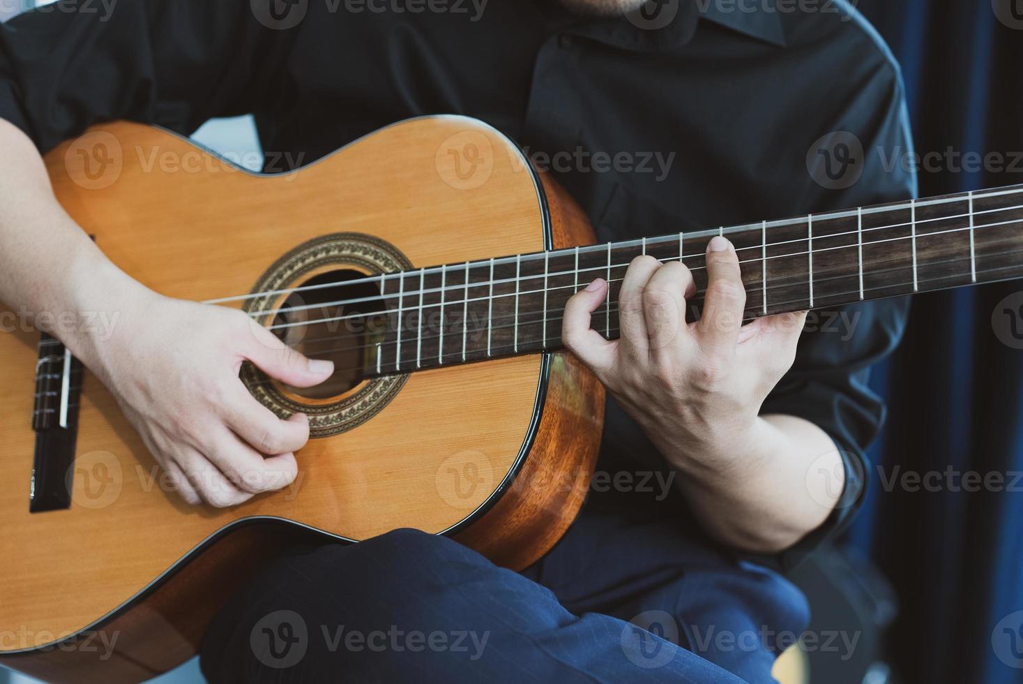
### Looking at this photo, what's the depth of the guitar bridge at (54, 426) in centimeters?
80.2 cm

### I want the depth gap: how far behind the spot at pixel (675, 410) is the spot at pixel (300, 286) in centimeters?
10.5 cm

### i need the depth for the guitar soundhole at (333, 326)
Use centimeters.
80.5 cm

### What's the camera depth reading for the spot at pixel (570, 426) in centimeters?
73.1 cm

### Check whether the distance from the camera to the spot at pixel (115, 454) is below 37 cm.
nope

### If you measured straight from the guitar soundhole at (333, 326) to the guitar bridge at (54, 426) with a ruler, what would you get in centimeters?
20.2 cm

